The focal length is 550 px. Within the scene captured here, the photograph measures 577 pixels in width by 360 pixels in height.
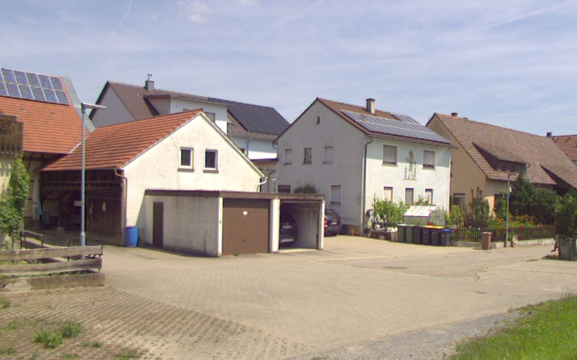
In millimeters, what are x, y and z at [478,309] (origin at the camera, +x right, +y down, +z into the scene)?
(3771, 2475, 10847)

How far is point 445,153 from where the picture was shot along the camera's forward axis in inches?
1693

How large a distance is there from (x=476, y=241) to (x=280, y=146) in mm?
17150

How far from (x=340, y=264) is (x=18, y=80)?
28194mm

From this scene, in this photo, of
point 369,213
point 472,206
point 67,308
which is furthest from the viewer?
point 472,206

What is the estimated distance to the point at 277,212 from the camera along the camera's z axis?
23.4 metres

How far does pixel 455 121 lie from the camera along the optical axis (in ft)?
170

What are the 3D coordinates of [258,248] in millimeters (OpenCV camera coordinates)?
(-1252, 2775, 22921)

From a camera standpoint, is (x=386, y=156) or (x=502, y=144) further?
(x=502, y=144)

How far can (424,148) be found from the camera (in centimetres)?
4112

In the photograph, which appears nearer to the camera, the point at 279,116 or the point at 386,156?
the point at 386,156

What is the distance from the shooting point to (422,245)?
31231 millimetres

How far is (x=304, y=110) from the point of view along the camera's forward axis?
40577 mm

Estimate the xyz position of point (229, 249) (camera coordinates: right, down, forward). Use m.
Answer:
(-2.37, 2.69, 21.86)

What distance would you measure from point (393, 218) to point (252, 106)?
20.7 m

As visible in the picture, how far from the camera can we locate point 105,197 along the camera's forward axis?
26464 millimetres

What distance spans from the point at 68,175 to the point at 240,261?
48.7 feet

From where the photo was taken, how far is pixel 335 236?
35.1m

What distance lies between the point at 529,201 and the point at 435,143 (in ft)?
31.4

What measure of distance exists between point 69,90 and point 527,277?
33.9 metres

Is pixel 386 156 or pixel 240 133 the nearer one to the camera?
pixel 386 156

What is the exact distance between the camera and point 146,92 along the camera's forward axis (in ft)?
143

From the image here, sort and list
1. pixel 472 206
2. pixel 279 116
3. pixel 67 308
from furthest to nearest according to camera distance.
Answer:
1. pixel 279 116
2. pixel 472 206
3. pixel 67 308
